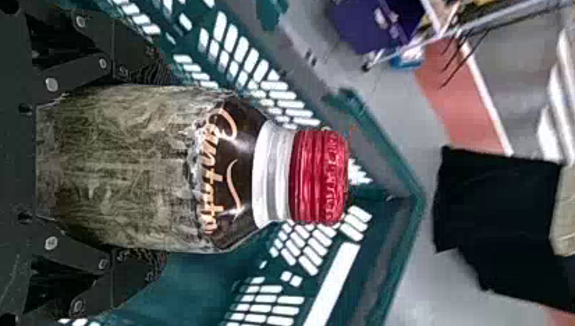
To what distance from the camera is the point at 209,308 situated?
0.448m

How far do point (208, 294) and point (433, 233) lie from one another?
2.076 meters

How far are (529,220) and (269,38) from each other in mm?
2178

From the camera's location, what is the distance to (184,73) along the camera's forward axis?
37.8 cm

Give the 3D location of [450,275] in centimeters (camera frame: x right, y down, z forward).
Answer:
(123.0, 84.8, 225.7)

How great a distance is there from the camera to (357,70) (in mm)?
1914

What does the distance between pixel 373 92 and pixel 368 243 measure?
71.33 inches

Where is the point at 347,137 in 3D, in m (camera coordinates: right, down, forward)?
(0.063, -0.027, 0.318)

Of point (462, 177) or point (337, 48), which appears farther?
point (462, 177)

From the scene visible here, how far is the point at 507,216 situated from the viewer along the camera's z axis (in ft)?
6.095

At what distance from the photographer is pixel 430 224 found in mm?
2126

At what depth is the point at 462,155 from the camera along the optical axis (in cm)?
220.2

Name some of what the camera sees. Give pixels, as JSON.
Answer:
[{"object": "bottle", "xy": [153, 165]}]

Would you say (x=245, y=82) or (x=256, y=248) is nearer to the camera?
(x=245, y=82)

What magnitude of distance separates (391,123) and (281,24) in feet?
6.625

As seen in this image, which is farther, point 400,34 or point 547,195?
point 547,195

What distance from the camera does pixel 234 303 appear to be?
0.454m

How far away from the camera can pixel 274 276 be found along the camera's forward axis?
1.412 ft
